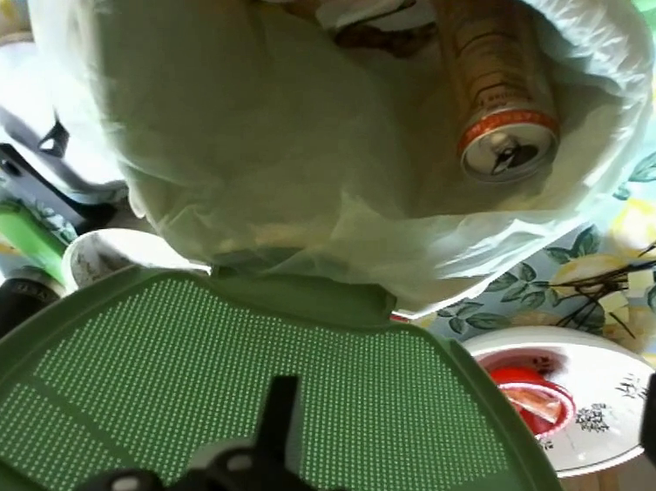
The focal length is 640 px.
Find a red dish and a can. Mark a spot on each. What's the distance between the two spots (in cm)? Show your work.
Red dish: at (539, 399), depth ≈ 78.9 cm
Can: at (489, 36), depth ≈ 35.8 cm
Gap across the image ≈ 29.9 cm
Depth gap = 78.9 − 35.8 = 43.1 cm
Distance = √(gap across the image² + depth gap²) = √(29.9² + 43.1²) = 52.5 cm
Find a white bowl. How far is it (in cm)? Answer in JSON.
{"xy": [590, 364], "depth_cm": 76.0}
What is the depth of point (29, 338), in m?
0.293
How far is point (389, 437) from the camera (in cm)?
33.7
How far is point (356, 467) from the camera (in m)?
0.318
